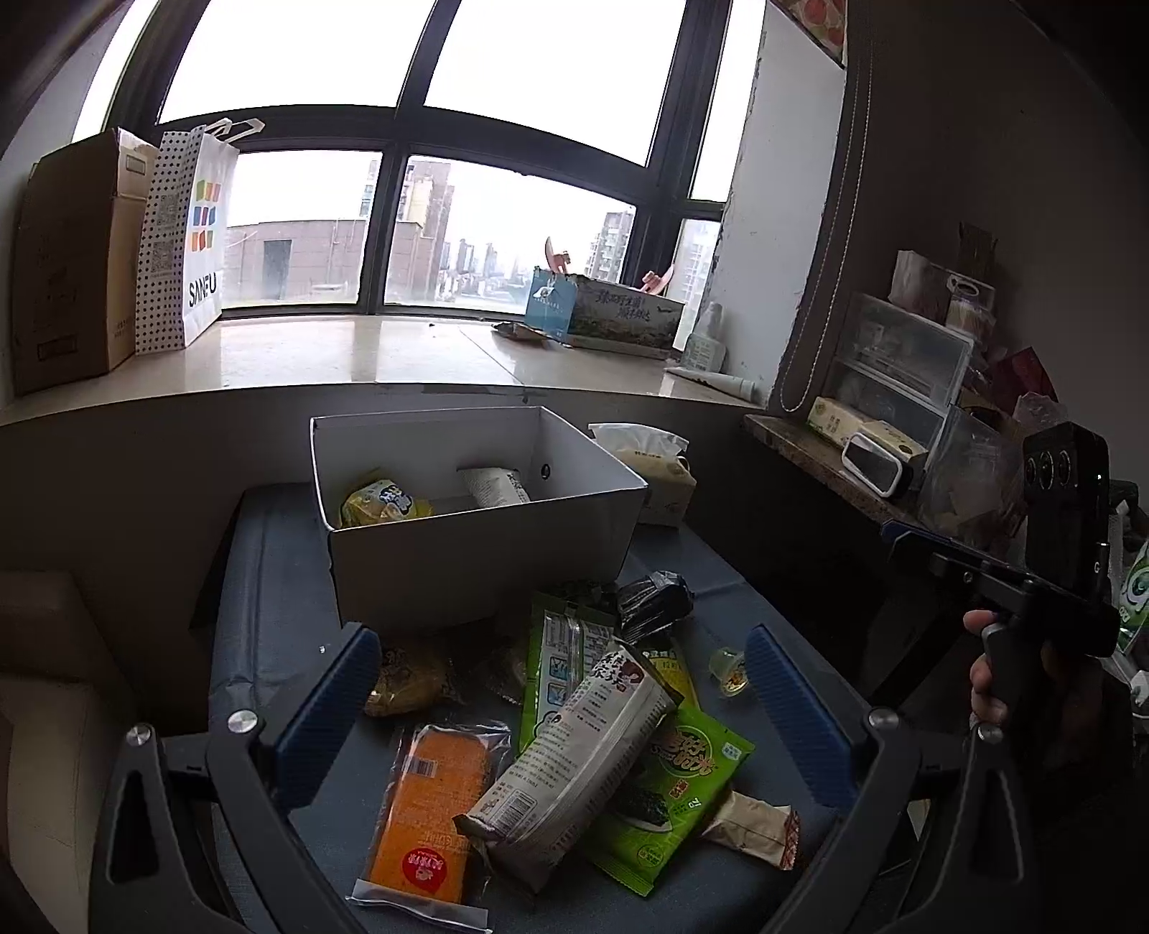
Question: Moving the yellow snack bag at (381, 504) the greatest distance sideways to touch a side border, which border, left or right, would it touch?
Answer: Right.

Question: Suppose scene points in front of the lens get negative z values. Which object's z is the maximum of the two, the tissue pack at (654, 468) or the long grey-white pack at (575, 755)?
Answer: The long grey-white pack.

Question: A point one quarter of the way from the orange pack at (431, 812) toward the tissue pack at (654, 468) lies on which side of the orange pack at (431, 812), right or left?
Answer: Right.

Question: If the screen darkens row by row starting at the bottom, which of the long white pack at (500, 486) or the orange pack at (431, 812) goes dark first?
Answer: The orange pack.

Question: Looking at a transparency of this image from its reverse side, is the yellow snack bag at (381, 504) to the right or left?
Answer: Right.

